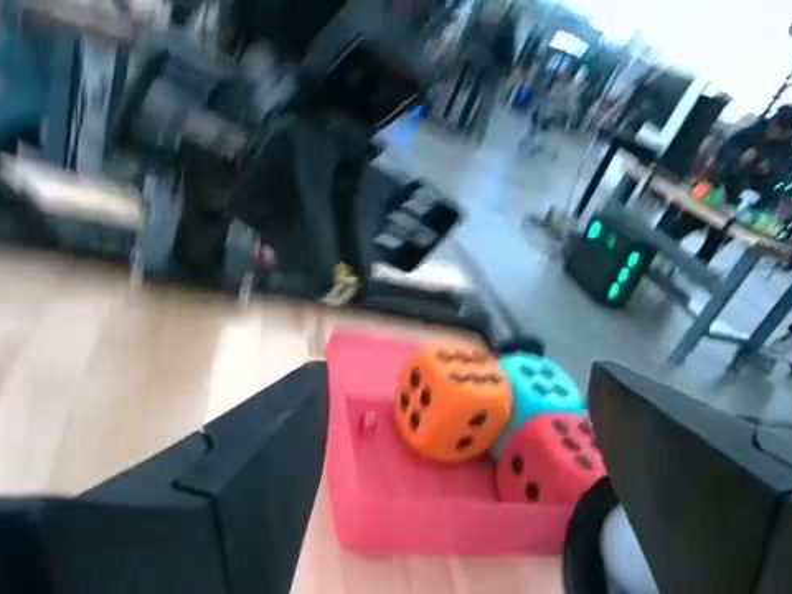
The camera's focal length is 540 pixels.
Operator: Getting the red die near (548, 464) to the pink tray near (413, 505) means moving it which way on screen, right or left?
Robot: left
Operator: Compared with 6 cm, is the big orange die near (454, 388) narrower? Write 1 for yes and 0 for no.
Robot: 0
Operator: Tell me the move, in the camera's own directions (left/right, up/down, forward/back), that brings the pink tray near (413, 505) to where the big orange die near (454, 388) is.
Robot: 3.3 cm to the right; 6.2 cm up; 8.7 cm forward
